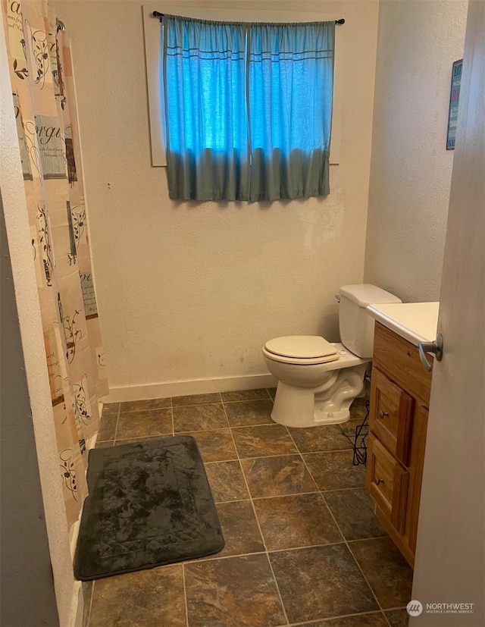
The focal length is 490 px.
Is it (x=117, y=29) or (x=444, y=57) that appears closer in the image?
(x=444, y=57)

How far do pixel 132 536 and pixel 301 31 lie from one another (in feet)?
8.60

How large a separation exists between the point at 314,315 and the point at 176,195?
115 centimetres

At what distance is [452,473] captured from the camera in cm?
99

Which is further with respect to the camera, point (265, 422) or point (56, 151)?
point (265, 422)

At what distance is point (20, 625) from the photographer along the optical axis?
120 cm

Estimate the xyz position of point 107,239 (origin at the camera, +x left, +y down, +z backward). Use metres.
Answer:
(0.77, -0.42, -2.82)

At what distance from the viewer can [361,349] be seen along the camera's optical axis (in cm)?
270

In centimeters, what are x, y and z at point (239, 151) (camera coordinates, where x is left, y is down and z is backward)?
(2, -91, -277)

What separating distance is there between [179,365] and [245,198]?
1.10 m

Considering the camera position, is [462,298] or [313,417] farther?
[313,417]

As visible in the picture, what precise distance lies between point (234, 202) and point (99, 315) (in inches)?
41.0

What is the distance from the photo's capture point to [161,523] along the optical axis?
194cm

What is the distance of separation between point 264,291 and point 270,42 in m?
1.39

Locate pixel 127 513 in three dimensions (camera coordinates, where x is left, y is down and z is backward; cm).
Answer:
(47, 81, -200)

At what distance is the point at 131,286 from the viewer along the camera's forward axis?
2.91 metres

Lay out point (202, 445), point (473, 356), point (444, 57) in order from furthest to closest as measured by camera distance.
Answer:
point (202, 445) > point (444, 57) > point (473, 356)

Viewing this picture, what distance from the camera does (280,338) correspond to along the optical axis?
2.83m

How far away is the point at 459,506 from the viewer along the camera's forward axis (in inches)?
37.5

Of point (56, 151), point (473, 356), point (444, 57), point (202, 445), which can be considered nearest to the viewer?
point (473, 356)

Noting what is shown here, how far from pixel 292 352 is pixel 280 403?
1.12 feet

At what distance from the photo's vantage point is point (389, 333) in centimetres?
173

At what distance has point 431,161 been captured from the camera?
7.57 feet
